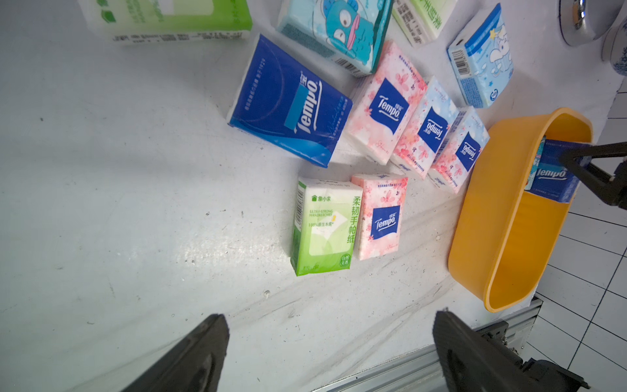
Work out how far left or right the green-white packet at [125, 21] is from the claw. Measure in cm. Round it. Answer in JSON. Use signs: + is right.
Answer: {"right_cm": -9}
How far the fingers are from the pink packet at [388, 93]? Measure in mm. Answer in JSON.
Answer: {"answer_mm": 152}
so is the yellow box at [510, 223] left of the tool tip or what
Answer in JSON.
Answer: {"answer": false}
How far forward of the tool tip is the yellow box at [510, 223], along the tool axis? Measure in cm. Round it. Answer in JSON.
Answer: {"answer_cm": 13}
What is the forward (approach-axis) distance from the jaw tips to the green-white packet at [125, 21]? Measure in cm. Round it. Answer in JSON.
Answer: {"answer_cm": 6}
